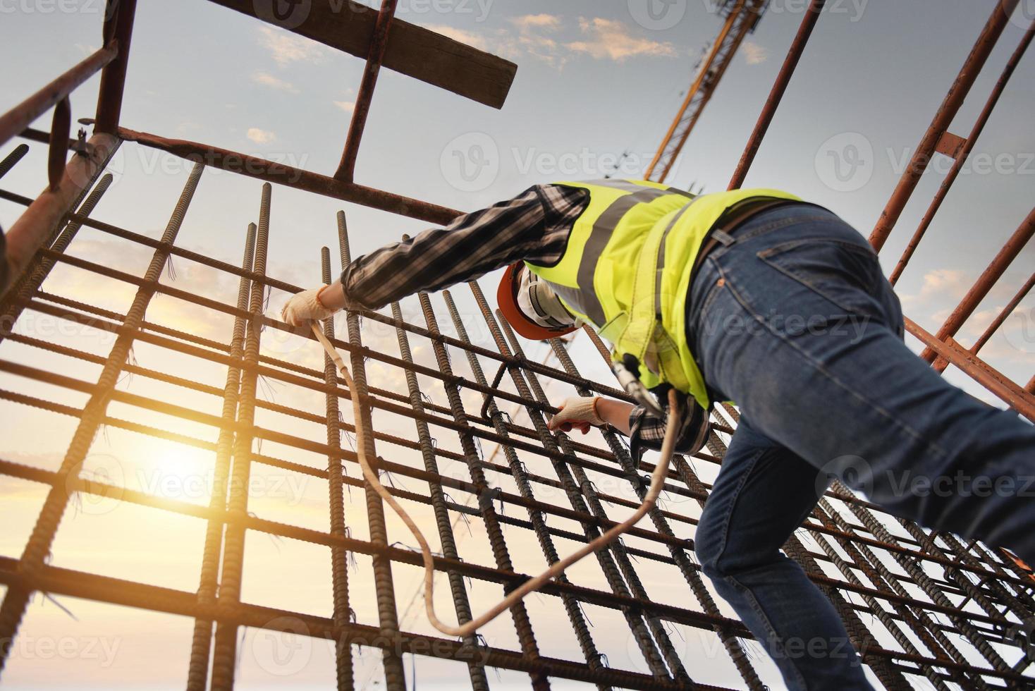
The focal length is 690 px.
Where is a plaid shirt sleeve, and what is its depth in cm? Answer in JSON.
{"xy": [468, 247], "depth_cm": 124.7}
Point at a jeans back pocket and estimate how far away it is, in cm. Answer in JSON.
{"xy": [831, 271], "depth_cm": 97.6}
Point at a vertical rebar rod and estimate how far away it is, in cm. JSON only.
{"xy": [924, 582], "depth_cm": 221.2}
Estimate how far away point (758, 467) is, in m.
1.33
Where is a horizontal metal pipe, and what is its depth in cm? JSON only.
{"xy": [292, 177], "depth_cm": 207.2}
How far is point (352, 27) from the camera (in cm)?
182.7
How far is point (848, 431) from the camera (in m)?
0.89
